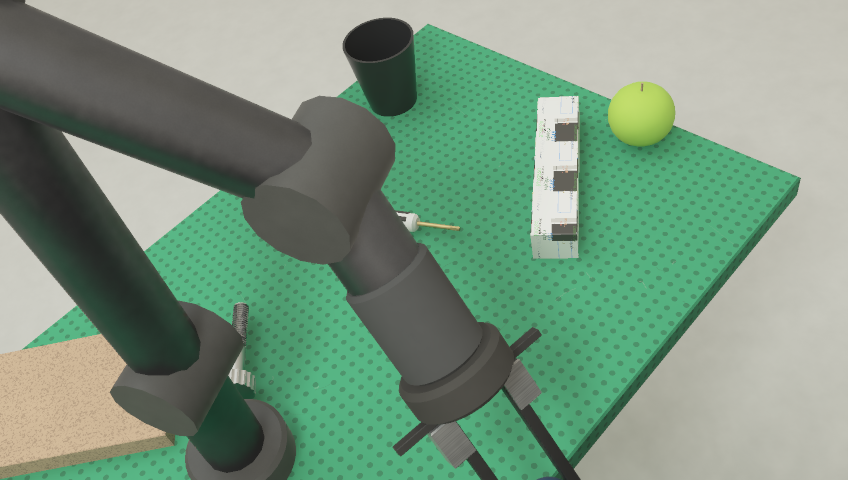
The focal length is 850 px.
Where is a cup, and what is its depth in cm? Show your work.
Pixel: (390, 74)
Endpoints: (368, 21), (410, 107)
Apparent size = sqrt((410 - 368)**2 + (107 - 21)**2) = 96 px
True size ~ 11.4 cm
Depth = focal length * true size / apparent size = 850 * 11.4 / 96 = 100.9 cm
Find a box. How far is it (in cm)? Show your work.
Pixel: (556, 179)
Endpoints: (534, 177), (578, 177)
Apparent size = 578 - 534 = 44 px
True size ~ 4.5 cm
Depth = focal length * true size / apparent size = 850 * 4.5 / 44 = 86.9 cm
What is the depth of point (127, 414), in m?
0.797
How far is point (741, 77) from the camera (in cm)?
206.9
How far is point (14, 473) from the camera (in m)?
0.796
